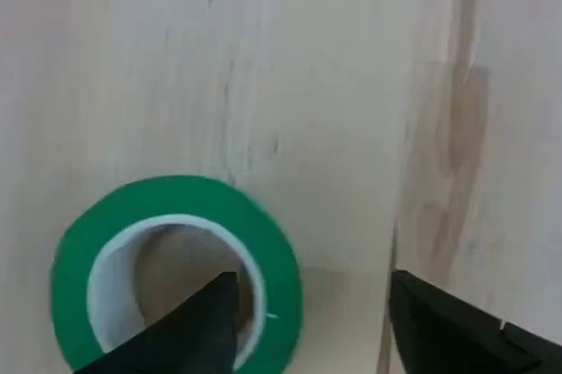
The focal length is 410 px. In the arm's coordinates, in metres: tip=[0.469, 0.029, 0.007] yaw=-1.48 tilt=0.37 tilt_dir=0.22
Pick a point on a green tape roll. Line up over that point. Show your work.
Green tape roll: at (275, 296)
Going straight down, the gripper lands at: (322, 289)
Error right in the picture ~ -0.012 m
Error up in the picture ~ 0.002 m
Picture right, in the arm's axes = (cos(yaw), sin(yaw)) = (cos(-1.48), sin(-1.48)) = (0.091, -0.996)
Picture up, in the arm's axes = (-sin(yaw), cos(yaw)) = (0.996, 0.091)
Move = error right * picture right + error up * picture up = -0.012 * (0.091, -0.996) + 0.002 * (0.996, 0.091) = (0.001, 0.012) m
Goal = tip + move = (0.469, 0.029) + (0.001, 0.012) = (0.470, 0.041) m
Distance to move = sqrt(0.001**2 + 0.012**2) = 0.012 m
Lined up already (within 0.02 m)? 0.012 < 0.02, so yes
